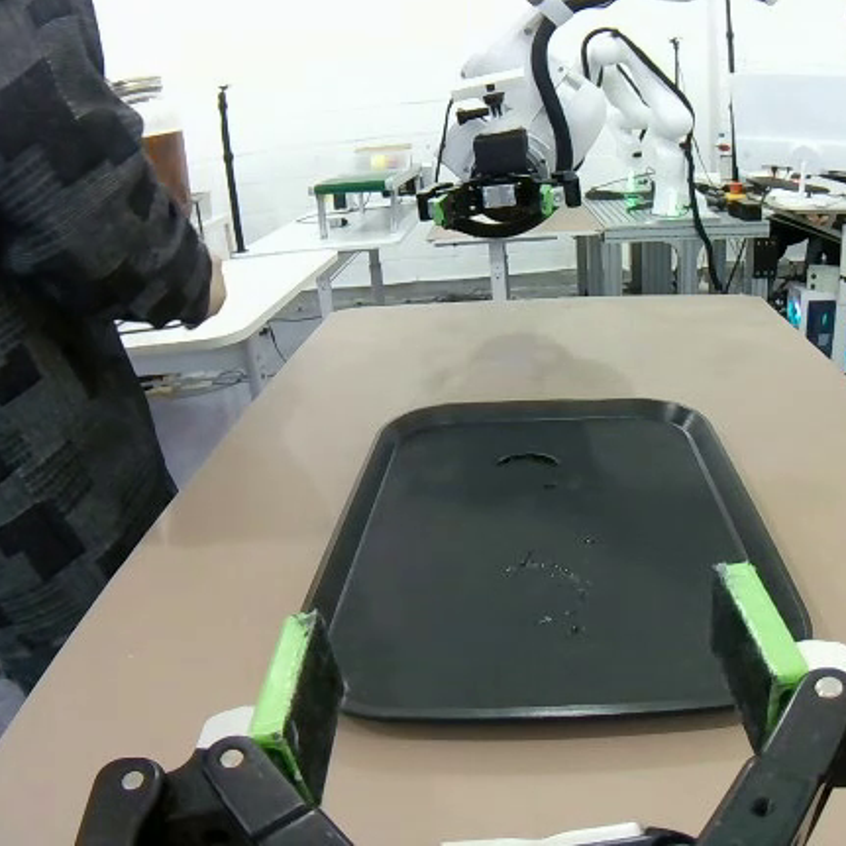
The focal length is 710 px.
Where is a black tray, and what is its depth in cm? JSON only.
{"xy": [527, 546], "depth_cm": 43.3}
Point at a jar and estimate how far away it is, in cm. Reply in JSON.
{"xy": [161, 110], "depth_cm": 91.2}
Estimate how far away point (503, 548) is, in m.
0.432
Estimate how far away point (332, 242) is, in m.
2.351
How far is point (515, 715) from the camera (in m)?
0.301
